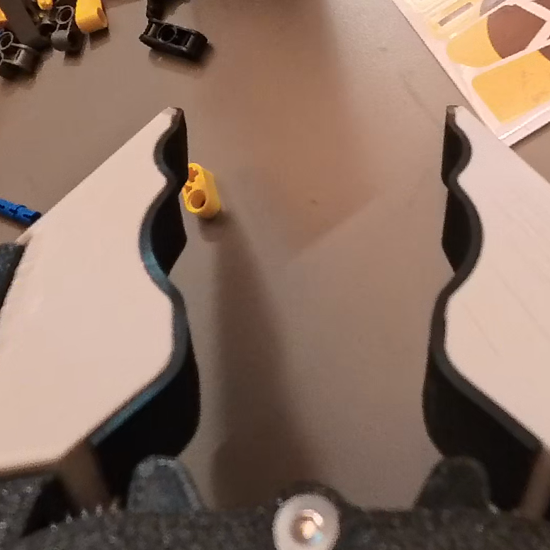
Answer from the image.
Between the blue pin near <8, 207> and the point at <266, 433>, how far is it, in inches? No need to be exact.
4 in.
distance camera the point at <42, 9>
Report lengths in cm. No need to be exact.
19 cm.
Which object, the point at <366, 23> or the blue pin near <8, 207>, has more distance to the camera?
The blue pin near <8, 207>.
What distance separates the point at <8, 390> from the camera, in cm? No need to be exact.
8 cm.
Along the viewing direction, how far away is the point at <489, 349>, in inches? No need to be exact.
3 in.
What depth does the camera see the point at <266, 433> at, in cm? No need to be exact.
15 cm.
